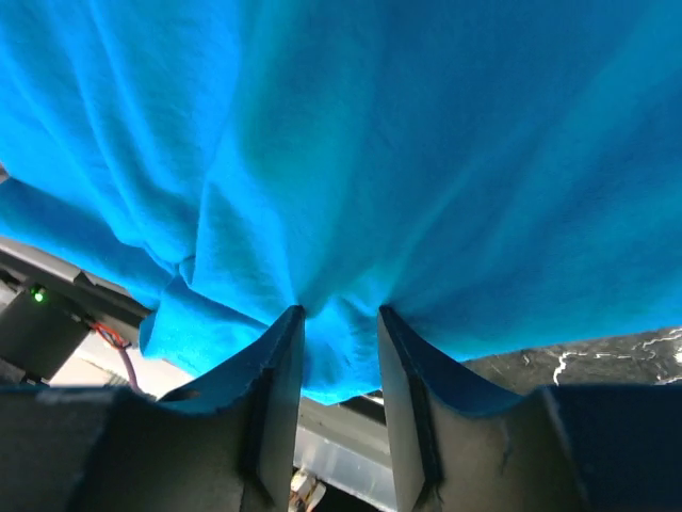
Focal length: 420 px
**What is the distance between the camera and the spot at pixel (567, 42)?
1. 6.4cm 2. 11.6cm 3. 21.2cm 4. 3.5cm**
1. 6.4cm

**What is the distance between the camera and the spot at pixel (249, 198)?
1. 11.6cm 2. 6.3cm**
1. 11.6cm

**What is the distance between the camera and the spot at pixel (477, 105)?
1. 24.5cm 2. 7.7cm 3. 13.7cm**
2. 7.7cm

